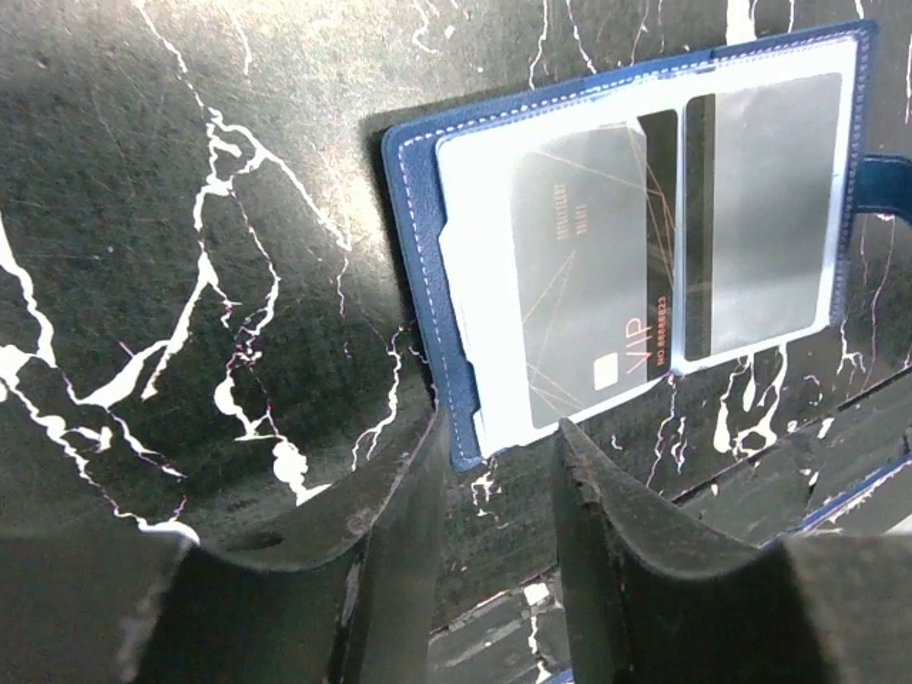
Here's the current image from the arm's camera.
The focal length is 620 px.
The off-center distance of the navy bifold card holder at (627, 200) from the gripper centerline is 0.037 m to the right.
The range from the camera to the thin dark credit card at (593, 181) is 0.164 m.
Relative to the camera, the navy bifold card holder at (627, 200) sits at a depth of 0.173 m.
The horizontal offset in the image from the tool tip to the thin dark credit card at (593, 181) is 0.026 m to the right.
